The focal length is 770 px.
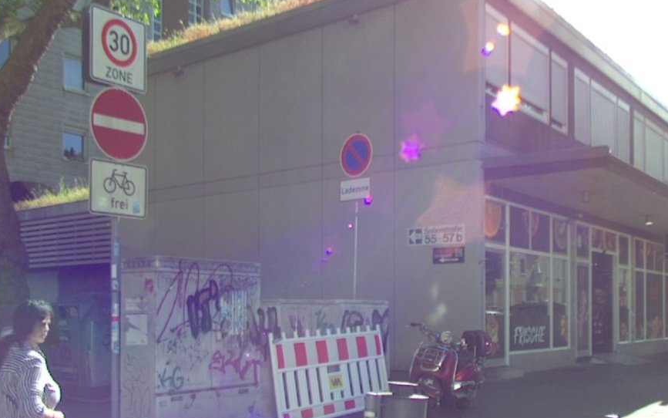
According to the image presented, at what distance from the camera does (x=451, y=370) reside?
8.94 metres

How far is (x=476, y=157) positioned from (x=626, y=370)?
590 centimetres

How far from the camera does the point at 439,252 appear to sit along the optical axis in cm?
1365

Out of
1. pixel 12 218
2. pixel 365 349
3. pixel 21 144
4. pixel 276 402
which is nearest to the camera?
pixel 276 402

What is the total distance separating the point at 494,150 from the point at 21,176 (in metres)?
20.1

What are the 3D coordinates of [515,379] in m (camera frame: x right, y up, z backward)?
(3.17, -2.91, -13.51)

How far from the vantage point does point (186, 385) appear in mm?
6712

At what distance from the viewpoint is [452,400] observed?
9.08 metres

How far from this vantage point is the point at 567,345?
16.6 meters

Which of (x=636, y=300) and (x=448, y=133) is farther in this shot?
(x=636, y=300)

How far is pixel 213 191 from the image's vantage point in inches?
675

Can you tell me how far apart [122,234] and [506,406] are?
11602 mm

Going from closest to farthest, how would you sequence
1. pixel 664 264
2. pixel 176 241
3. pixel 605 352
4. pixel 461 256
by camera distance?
pixel 461 256 < pixel 176 241 < pixel 605 352 < pixel 664 264

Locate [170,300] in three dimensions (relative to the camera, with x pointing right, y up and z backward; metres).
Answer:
(-1.45, -0.78, -6.68)

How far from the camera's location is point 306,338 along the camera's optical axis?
822 cm

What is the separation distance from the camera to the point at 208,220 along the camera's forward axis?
1710 cm

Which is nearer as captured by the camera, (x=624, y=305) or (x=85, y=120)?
(x=85, y=120)

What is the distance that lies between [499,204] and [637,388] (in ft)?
12.6

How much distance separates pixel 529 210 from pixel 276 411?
353 inches

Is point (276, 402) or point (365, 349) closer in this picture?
point (276, 402)

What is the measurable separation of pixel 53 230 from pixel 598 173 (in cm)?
1550

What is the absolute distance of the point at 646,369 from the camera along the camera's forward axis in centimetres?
1628

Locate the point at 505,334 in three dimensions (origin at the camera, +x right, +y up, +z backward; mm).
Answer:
(3104, -2225, -14065)
